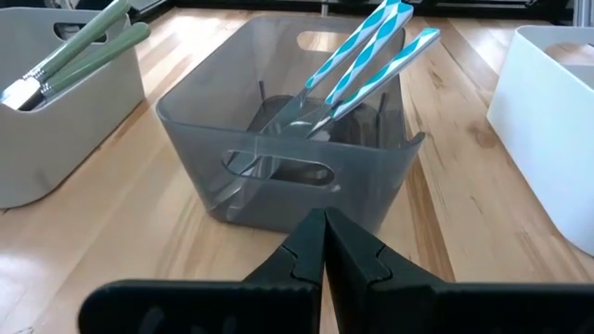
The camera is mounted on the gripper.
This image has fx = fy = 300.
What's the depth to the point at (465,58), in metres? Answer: 0.416 metres.
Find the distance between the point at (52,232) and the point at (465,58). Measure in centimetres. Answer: 49.2 centimetres.
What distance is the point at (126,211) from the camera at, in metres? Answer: 0.210 metres.
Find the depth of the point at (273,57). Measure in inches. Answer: 11.9 inches.
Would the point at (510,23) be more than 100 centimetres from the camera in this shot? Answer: Nope.
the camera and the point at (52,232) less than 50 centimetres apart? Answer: Yep.
